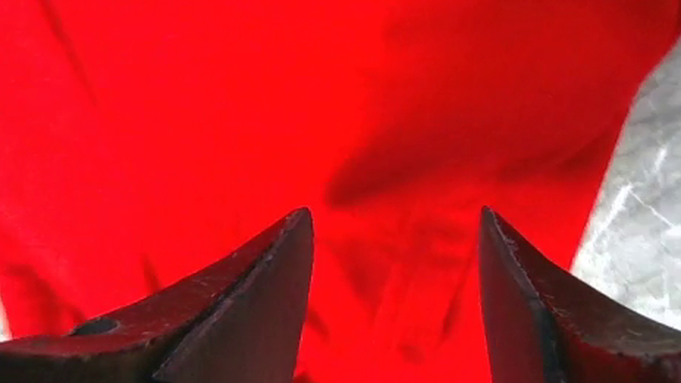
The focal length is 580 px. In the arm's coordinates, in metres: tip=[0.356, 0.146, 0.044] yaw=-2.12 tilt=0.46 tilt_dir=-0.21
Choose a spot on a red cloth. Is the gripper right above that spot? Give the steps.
Red cloth: pixel (388, 18)
Going straight down, the gripper lands at: (413, 175)
Gap right in the picture ≈ -0.007 m
Gap up in the picture ≈ 0.047 m
Picture right, in the arm's axes = (cos(yaw), sin(yaw)) = (cos(-2.12), sin(-2.12)) = (-0.522, -0.853)
Picture up, in the arm's axes = (-sin(yaw), cos(yaw)) = (0.853, -0.522)
Move = gap right × picture right + gap up × picture up = -0.007 × (-0.522, -0.853) + 0.047 × (0.853, -0.522) = (0.044, -0.019) m
Target = tip + move = (0.356, 0.146) + (0.044, -0.019) = (0.400, 0.127) m
Length of the move = √(0.044² + (-0.019)²) = 0.048 m
Lined up (within 0.02 m)? 0.048 ≥ 0.02, so no
